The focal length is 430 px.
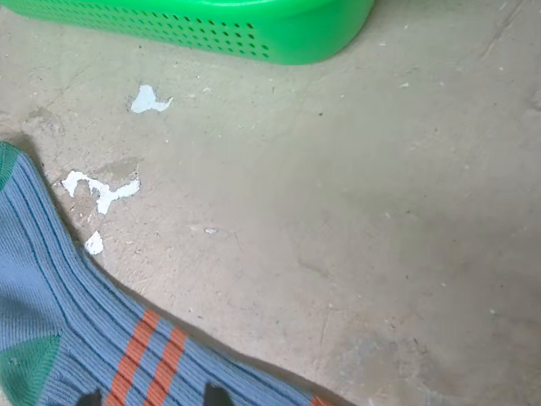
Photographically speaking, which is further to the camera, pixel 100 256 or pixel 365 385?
pixel 100 256

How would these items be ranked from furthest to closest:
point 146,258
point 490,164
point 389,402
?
point 146,258, point 490,164, point 389,402

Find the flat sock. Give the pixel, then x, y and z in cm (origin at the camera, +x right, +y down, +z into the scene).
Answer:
(68, 293), at (-12.1, 5.2, 24.4)

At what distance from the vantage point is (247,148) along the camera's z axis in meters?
0.255

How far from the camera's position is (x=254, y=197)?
0.246 meters

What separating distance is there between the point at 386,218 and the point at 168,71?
0.161 meters

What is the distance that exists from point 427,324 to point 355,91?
11.3 cm

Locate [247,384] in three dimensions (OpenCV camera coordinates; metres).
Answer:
(-0.013, 0.078, 0.211)

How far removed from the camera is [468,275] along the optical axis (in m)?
0.216

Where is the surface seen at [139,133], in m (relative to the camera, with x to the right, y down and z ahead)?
(-0.087, -0.043, 0.275)

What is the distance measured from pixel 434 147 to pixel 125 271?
0.565 ft

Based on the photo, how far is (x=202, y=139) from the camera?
0.865ft

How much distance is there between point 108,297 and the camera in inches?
9.34

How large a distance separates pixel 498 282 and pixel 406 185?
51mm

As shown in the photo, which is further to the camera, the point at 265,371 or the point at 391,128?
the point at 391,128

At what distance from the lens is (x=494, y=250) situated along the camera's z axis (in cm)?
21.7

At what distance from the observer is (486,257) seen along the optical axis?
21.7cm

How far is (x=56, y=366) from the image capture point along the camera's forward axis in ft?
0.737

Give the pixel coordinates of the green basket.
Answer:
(168,23)
